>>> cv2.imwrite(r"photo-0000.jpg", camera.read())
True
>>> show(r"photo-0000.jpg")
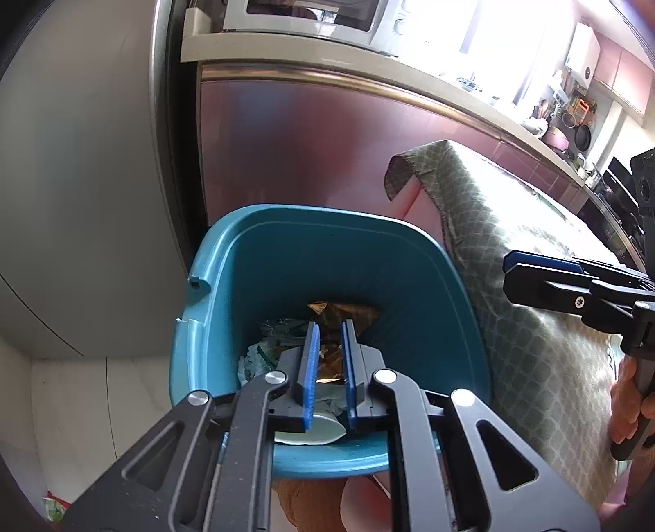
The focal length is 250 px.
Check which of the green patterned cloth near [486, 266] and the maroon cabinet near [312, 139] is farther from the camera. The maroon cabinet
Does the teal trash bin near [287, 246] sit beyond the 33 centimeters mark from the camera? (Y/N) N
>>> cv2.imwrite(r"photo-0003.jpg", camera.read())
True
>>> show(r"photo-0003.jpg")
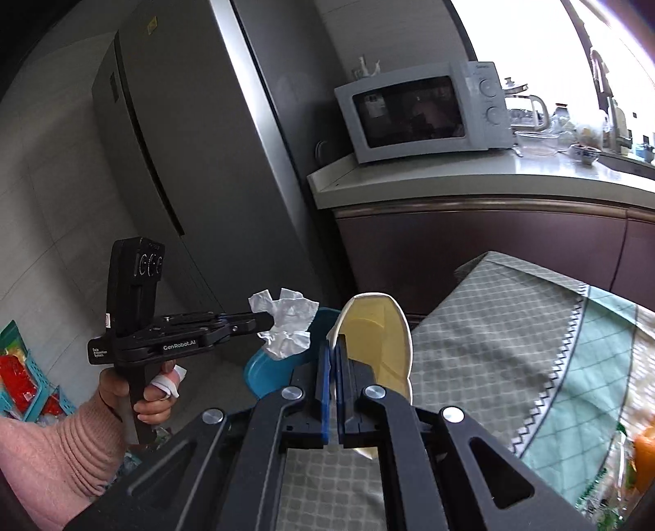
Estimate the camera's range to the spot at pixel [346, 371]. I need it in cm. ~9.3 centimeters
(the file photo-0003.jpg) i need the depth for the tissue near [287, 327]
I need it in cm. ~22.5 centimeters
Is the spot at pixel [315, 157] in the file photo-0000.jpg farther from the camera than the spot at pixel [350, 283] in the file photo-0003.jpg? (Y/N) N
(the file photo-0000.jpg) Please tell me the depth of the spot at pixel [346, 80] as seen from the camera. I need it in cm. ~33.2 centimeters
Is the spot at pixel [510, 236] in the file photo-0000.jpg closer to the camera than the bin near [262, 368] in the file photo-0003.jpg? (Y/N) Y
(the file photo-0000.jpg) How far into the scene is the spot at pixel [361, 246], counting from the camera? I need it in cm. ~24.2 centimeters
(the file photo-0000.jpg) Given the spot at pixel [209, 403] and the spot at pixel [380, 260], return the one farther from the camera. The spot at pixel [380, 260]
